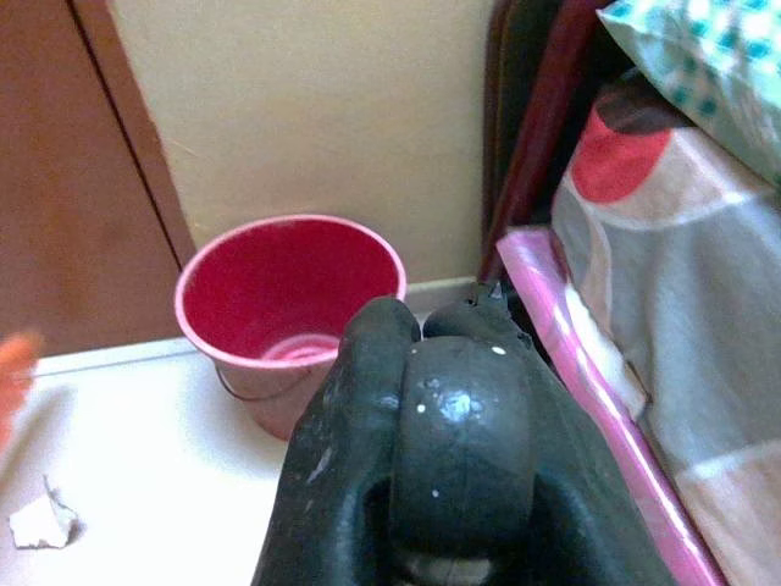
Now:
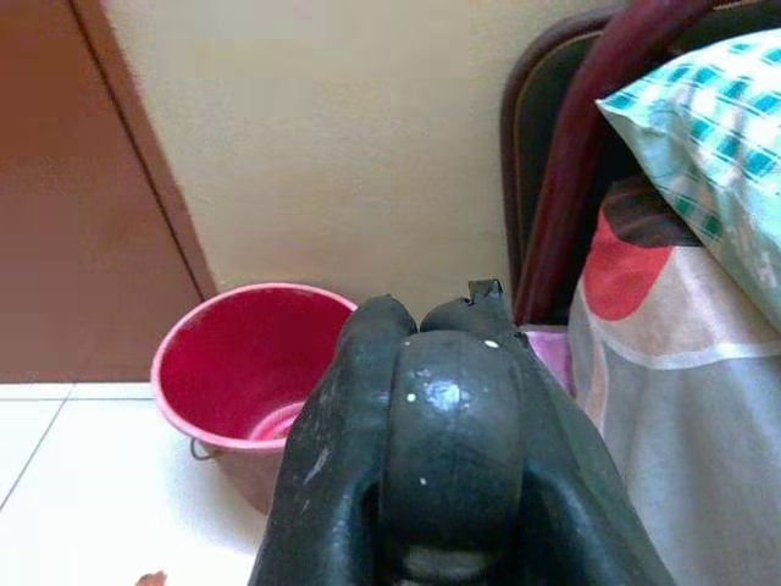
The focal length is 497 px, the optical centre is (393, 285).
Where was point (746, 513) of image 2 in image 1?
[758, 307]
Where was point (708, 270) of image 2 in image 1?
[705, 143]
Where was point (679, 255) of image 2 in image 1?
[677, 136]
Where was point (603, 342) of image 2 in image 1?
[602, 222]
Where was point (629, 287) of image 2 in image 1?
[629, 170]
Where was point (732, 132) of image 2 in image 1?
[728, 27]
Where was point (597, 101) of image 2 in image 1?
[597, 11]
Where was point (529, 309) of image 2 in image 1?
[510, 211]
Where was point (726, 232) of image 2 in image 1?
[727, 108]
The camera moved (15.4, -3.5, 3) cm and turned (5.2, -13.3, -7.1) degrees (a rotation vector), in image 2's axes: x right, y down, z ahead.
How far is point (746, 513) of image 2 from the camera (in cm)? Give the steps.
Match in image 1: (758, 307)
Lens distortion: small
Without the rotation = (758, 307) rotated by (-5.2, 13.3, 7.1) degrees = (974, 429)
Parallax in x = 974 - 746 = 228 px
Pixels from centre = 974 - 393 = 581 px
Depth = (focal length * move right - pixels from centre * move ahead) / parallax = (497 * 15.4 - 581 * 3) / 228 = (7653.8 - 1743) / 228 = 5910.8 / 228 = 25.9 cm
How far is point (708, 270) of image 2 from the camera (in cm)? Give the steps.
Match in image 1: (705, 143)
Lens distortion: small
Without the rotation = (705, 143) rotated by (-5.2, 13.3, 7.1) degrees = (904, 221)
Parallax in x = 904 - 708 = 196 px
Pixels from centre = 904 - 393 = 511 px
Depth = (focal length * move right - pixels from centre * move ahead) / parallax = (497 * 15.4 - 511 * 3) / 196 = (7653.8 - 1533) / 196 = 6120.8 / 196 = 31.2 cm
